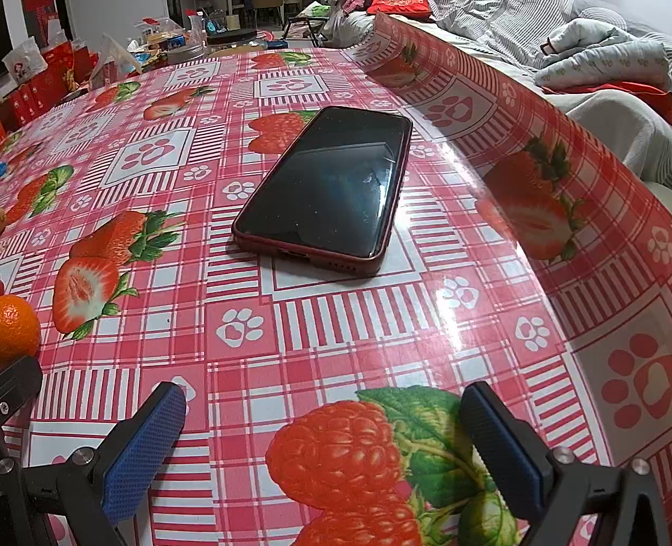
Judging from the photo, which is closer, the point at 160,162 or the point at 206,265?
the point at 206,265

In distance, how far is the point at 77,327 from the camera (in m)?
0.12

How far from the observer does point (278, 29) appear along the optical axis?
2241mm

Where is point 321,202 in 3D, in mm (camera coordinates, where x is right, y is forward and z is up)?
(-8, 167, 37)

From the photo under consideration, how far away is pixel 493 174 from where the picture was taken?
0.657 ft

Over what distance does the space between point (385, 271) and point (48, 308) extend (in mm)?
187

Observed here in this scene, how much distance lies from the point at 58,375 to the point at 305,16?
2.48m

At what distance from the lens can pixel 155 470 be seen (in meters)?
0.08

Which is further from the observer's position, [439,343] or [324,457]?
[439,343]

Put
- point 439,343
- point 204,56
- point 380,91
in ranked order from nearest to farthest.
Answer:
point 439,343 → point 380,91 → point 204,56

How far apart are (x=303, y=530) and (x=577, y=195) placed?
0.21 meters

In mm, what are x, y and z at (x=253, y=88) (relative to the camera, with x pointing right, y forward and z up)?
(-90, 318, 209)

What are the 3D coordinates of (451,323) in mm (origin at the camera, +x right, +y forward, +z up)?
(51, 136, -22)

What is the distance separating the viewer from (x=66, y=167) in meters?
0.23

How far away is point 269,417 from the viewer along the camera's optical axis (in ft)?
0.35

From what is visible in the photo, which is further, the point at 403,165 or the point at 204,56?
the point at 204,56

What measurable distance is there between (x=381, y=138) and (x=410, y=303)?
0.13 meters

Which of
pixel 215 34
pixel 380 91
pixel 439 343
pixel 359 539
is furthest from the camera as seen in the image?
pixel 215 34

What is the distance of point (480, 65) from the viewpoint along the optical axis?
20.8 centimetres

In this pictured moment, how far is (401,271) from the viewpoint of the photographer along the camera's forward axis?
0.15m

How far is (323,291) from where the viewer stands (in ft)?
0.48

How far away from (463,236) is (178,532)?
19.1 centimetres

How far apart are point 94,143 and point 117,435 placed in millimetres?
326
